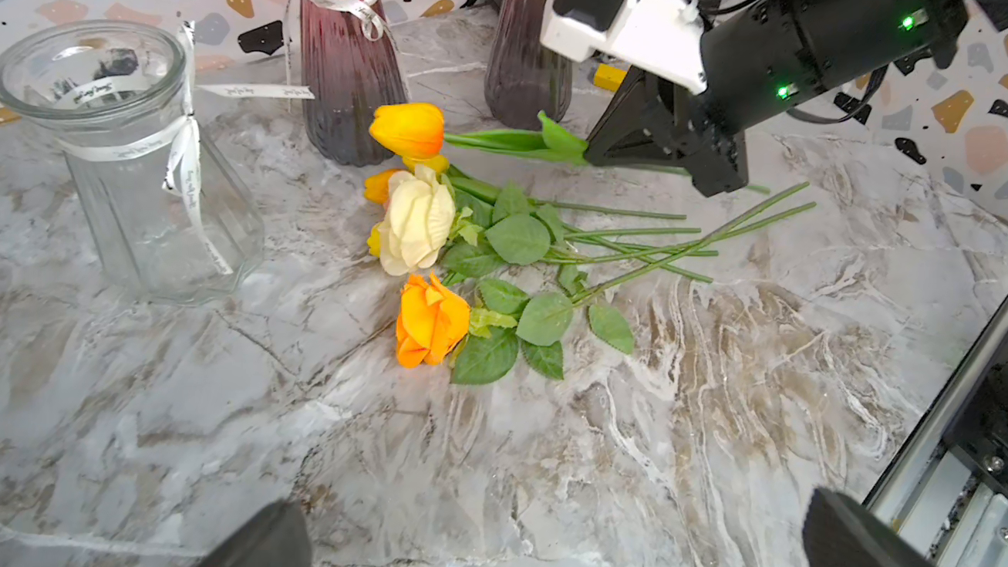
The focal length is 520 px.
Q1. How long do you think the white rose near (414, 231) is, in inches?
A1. It's 3.3 in long.

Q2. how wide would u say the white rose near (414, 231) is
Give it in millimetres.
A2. 50 mm, roughly.

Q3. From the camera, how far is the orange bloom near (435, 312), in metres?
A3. Close to 0.396 m.

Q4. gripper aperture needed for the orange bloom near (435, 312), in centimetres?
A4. Something like 5.2 cm.

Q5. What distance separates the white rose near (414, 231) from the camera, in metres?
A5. About 0.402 m.

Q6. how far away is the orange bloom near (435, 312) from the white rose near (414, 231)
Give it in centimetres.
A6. 6.0 cm

